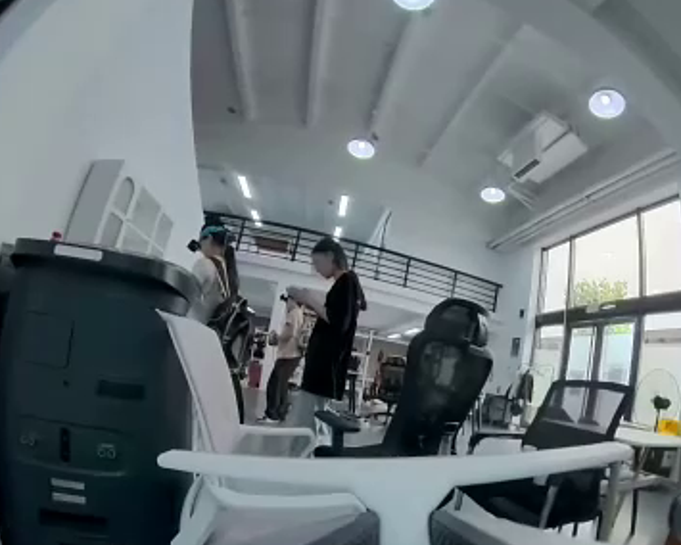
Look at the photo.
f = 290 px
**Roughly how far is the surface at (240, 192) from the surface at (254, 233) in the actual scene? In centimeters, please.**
Straight line: 91.4 cm.

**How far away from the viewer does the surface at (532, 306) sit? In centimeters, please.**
About 517.1 cm from the camera.

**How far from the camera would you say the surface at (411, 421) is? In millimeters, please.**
I'd say 856 mm.

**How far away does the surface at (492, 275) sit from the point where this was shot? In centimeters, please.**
That's 630.4 cm.

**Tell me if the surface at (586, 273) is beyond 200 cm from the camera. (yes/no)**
Yes

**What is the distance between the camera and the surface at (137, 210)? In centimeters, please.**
Its depth is about 220.7 cm.

